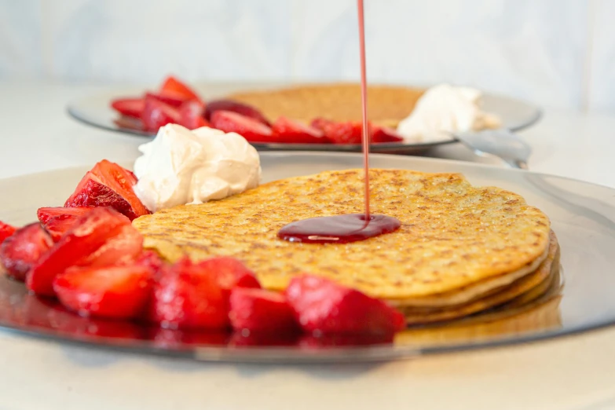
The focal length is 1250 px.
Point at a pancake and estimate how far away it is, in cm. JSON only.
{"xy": [382, 264], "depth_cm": 40.3}
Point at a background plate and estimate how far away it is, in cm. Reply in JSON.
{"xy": [107, 118], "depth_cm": 69.7}
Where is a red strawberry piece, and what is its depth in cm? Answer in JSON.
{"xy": [338, 309], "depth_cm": 35.9}
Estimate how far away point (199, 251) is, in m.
0.414
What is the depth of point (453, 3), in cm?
90.2
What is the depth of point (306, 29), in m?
0.966
